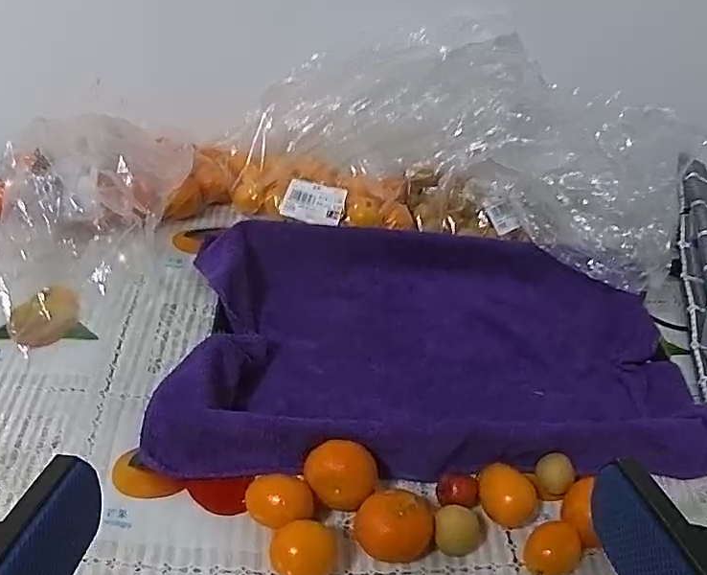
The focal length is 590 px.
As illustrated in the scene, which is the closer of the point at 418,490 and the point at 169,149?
the point at 418,490

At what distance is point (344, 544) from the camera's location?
298mm

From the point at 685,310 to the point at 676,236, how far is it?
99 mm

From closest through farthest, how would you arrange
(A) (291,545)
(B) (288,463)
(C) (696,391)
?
(A) (291,545), (B) (288,463), (C) (696,391)

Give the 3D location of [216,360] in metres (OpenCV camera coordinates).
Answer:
(-0.084, 0.045, 0.351)

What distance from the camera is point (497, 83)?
54.7 centimetres

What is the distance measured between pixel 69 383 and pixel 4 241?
0.420ft

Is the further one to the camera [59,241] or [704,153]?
[704,153]

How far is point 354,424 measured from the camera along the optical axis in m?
0.322

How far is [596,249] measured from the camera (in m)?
0.497

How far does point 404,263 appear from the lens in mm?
492

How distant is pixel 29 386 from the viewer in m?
0.353

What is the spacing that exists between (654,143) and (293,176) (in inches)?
12.93

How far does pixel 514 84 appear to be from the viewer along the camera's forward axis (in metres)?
0.544

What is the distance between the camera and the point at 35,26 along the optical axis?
51.7cm

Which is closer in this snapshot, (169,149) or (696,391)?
(696,391)

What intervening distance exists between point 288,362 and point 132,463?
0.421 feet

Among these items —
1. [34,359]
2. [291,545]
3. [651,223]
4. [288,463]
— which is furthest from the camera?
[651,223]

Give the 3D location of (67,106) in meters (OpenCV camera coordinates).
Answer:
(-0.315, -0.200, 0.576)

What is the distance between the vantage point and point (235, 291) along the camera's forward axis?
1.348 ft

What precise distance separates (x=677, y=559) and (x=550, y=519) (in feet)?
0.903

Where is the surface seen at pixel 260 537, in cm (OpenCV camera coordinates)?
(-5.0, 13.4, 29.5)

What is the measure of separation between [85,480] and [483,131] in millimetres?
511
